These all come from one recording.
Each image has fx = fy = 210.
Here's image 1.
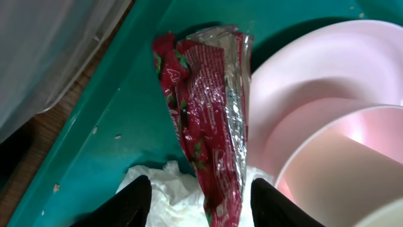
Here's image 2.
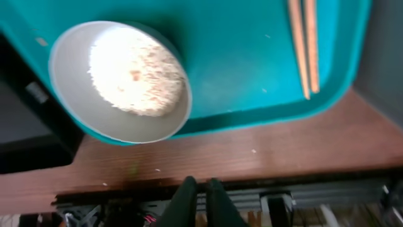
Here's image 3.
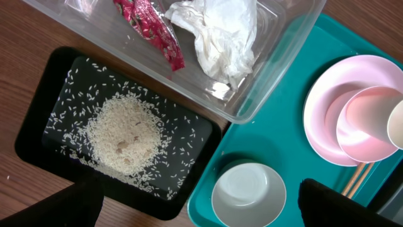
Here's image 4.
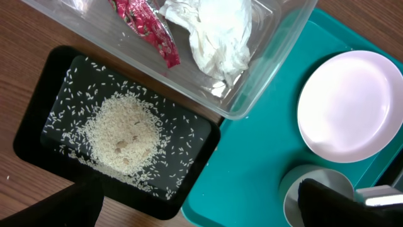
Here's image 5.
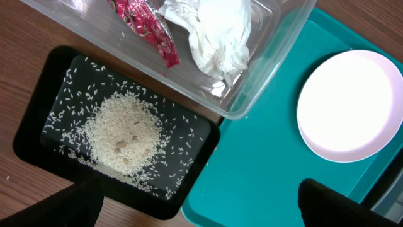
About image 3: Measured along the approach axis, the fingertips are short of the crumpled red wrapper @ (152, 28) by 241mm.
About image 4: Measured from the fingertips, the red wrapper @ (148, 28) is 257mm away.
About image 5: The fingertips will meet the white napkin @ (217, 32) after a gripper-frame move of 22mm to the right, 50mm up and 238mm forward.
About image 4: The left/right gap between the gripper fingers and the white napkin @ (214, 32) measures 17mm to the right.
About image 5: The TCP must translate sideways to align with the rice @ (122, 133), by 133mm to the left.
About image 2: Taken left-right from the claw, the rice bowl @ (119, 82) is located 83mm to the left.
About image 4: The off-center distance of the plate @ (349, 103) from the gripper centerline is 257mm to the right.
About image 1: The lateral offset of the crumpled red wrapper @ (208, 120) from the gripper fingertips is 4mm to the right.
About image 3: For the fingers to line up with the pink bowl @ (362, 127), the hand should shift 250mm to the right.
